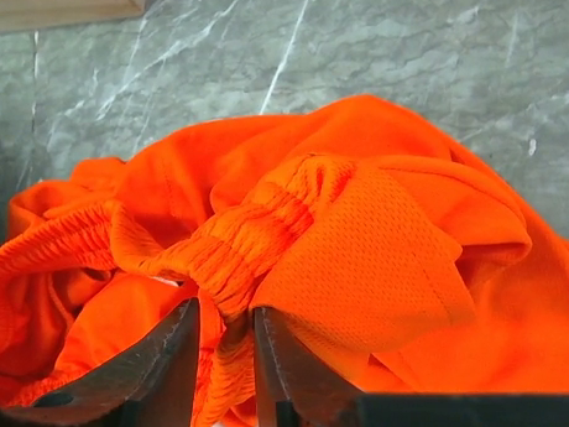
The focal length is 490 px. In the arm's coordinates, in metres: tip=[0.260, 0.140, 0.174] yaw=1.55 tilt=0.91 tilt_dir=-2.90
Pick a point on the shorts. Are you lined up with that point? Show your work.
Shorts: at (369, 254)
Where the gripper would land if lowered vertically: (234, 307)
Gap right in the image ~ 0.042 m
Gap up in the image ~ 0.017 m
Image right, in the arm's axes = (cos(yaw), sin(yaw)) = (cos(1.55), sin(1.55)) = (0.021, 1.000)
Image up, in the arm's axes = (-sin(yaw), cos(yaw)) = (-1.000, 0.021)
Move = gap right * image right + gap up * image up = 0.042 * (0.021, 1.000) + 0.017 * (-1.000, 0.021) = (-0.016, 0.042) m
New position = tip + move = (0.260, 0.140) + (-0.016, 0.042) = (0.244, 0.182) m
Length of the move = sqrt((-0.016)**2 + 0.042**2) = 0.045 m
Lined up (within 0.02 m)? 0.045 >= 0.02, so no
